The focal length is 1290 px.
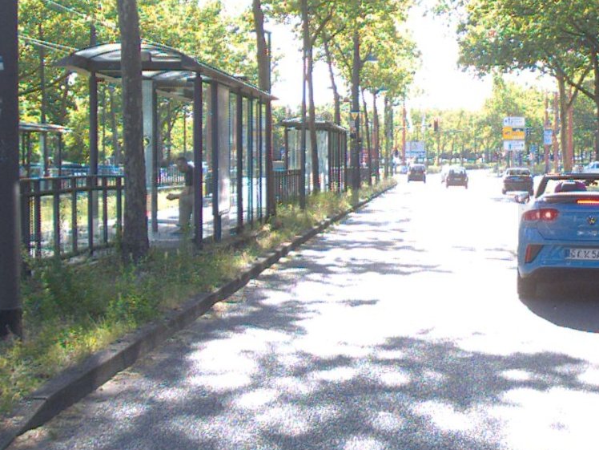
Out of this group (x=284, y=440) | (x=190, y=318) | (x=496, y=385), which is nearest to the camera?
(x=284, y=440)

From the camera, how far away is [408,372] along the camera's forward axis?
31.6 feet

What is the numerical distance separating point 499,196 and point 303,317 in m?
52.5

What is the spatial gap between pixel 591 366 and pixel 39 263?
4698 millimetres

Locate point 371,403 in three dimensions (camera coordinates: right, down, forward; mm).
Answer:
(466, 1105, 8443)

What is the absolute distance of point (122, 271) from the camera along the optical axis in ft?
47.1

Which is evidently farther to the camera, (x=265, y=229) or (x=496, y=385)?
(x=265, y=229)

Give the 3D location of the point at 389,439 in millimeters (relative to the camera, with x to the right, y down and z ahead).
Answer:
(517, 1160, 7402)

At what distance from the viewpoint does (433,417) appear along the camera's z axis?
25.8 ft

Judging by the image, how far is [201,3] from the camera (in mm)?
78020

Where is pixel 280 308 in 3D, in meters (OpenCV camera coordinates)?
(-0.20, 0.84, 13.92)

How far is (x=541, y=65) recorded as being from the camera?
7684cm

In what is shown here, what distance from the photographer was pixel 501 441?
726cm

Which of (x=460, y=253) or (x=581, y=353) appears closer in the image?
(x=581, y=353)

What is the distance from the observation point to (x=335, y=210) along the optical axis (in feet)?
116

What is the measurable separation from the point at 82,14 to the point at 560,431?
156ft

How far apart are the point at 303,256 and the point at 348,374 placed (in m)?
11.8

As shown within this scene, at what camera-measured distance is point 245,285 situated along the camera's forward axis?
1635 cm

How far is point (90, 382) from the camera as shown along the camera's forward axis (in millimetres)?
8755

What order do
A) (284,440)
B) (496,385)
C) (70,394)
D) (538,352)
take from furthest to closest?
(538,352) > (496,385) > (70,394) > (284,440)

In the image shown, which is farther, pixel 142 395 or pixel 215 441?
pixel 142 395

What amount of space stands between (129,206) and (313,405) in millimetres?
7292

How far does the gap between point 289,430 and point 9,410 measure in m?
1.56
